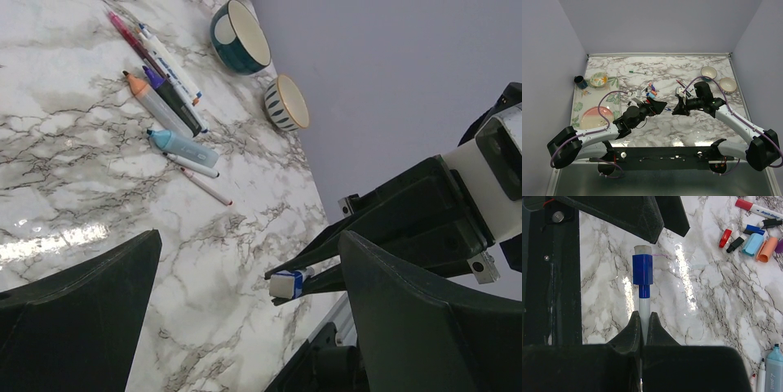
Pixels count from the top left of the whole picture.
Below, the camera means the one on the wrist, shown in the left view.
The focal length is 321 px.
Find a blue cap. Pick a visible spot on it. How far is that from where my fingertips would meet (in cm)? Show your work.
Where the fingertips would meet: at (249, 240), depth: about 14.9 cm
Blue cap: at (290, 283), depth: about 20.2 cm
Ahead = object depth - fingertip depth = 20.2 - 14.9 = 5.3 cm
Right of the fingertips: about 2.3 cm
Down from the fingertips: about 3.4 cm
Total distance = sqrt(ahead^2 + right^2 + down^2) = sqrt(5.3^2 + 2.3^2 + 3.4^2) = 6.7 cm
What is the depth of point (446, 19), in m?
0.599
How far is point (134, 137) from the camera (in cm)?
34.0
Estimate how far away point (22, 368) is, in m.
0.066
